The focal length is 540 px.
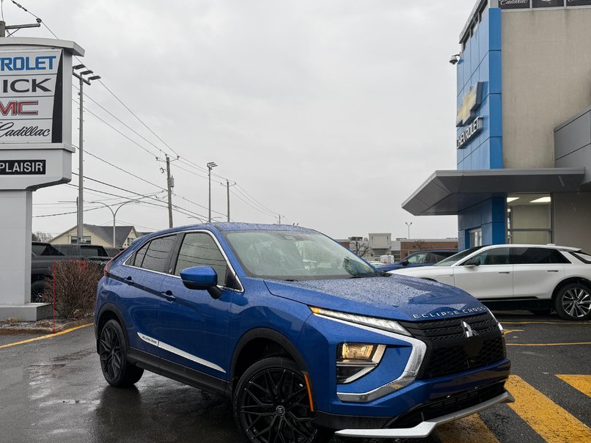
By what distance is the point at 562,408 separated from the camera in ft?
16.2

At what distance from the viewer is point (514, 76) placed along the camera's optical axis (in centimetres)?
1752

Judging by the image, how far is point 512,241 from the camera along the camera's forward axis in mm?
16426

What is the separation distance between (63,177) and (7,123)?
1.77m

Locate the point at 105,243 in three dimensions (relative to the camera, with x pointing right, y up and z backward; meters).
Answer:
(-28.07, -3.25, -79.85)

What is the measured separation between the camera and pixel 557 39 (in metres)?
17.4

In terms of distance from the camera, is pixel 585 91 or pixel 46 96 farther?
pixel 585 91

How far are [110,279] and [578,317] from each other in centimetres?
987

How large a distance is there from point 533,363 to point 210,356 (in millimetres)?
4788

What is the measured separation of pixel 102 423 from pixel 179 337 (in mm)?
1016

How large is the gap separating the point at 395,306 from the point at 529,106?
16040mm

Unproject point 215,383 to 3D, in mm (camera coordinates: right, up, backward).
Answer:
(-631, -1272, -4178)

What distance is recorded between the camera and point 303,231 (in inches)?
211

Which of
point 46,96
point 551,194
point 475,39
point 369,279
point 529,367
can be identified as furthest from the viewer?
point 475,39

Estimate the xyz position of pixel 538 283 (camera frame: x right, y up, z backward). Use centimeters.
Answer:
(531, -136, -1158)

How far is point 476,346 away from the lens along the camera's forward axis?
3.54 metres

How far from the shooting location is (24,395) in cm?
557

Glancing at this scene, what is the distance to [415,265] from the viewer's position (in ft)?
43.0

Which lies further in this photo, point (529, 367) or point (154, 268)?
point (529, 367)

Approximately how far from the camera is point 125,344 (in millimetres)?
5425

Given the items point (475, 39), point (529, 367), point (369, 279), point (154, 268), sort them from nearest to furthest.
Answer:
1. point (369, 279)
2. point (154, 268)
3. point (529, 367)
4. point (475, 39)

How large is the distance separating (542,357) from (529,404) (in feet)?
8.47

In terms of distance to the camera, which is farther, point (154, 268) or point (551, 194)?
point (551, 194)
